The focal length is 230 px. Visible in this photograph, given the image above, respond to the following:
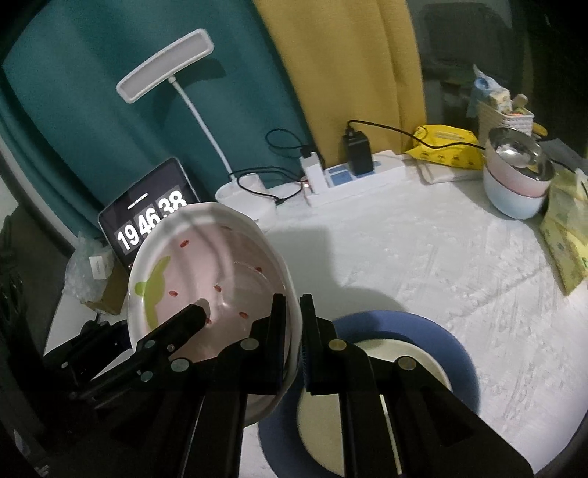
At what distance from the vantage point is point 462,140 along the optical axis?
10.64 inches

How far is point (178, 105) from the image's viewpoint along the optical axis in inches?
11.75

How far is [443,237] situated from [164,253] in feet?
1.04

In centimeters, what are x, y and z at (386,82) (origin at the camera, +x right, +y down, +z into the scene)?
(15.2, -25.2, 27.6)

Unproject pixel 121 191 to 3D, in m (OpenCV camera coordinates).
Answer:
(-0.411, -0.118, 0.427)

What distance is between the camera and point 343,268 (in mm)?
293

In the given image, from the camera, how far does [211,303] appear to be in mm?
151

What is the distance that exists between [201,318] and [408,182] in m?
0.37

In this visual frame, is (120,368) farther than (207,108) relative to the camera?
No

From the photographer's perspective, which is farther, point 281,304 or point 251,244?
point 251,244

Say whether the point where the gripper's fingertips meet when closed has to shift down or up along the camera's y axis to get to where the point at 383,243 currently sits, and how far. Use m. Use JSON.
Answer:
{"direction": "up", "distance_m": 0.032}

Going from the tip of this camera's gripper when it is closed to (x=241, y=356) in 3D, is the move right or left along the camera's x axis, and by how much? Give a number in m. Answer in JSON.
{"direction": "left", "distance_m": 0.018}

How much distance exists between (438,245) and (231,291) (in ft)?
0.86

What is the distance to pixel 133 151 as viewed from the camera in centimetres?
37.7

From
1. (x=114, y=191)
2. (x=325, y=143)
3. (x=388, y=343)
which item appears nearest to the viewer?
(x=388, y=343)

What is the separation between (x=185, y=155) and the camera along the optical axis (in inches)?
15.40

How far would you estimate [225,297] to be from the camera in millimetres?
148

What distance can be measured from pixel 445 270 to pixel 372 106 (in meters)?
0.28

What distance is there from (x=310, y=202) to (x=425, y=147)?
222 mm

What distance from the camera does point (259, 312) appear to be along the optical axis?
0.445 ft

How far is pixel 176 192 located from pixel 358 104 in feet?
1.22

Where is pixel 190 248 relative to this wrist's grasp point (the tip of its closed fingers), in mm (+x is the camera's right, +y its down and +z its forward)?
(-66, -31, 5)

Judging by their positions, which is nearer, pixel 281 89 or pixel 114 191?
pixel 281 89

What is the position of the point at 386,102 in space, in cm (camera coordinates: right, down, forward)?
(16.1, -23.2, 30.5)

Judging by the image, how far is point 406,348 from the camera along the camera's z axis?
0.14 metres

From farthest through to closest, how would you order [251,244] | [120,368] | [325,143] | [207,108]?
[325,143], [207,108], [251,244], [120,368]

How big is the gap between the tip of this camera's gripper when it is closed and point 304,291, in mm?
166
